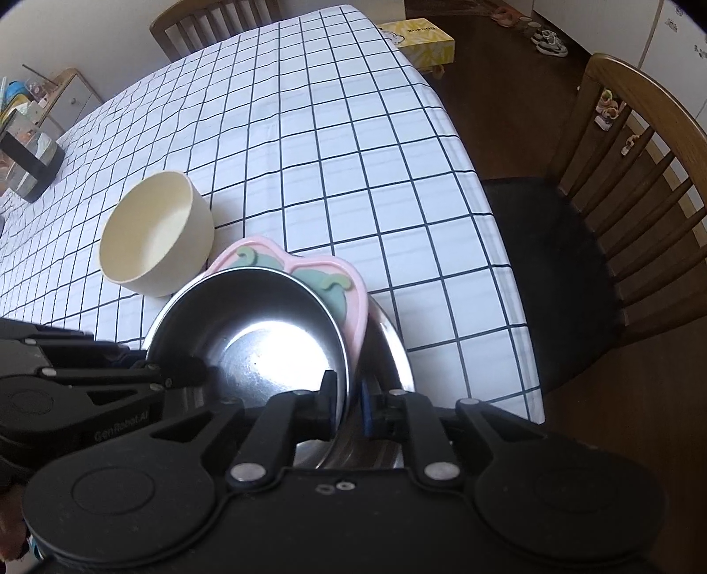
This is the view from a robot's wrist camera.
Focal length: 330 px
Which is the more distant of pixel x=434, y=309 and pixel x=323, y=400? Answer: pixel x=434, y=309
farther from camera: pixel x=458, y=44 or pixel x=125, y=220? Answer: pixel x=458, y=44
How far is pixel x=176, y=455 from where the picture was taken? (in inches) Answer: 2.2 inches
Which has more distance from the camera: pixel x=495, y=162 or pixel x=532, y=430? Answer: pixel x=495, y=162
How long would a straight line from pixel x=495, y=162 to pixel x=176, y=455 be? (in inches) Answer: 53.2 inches
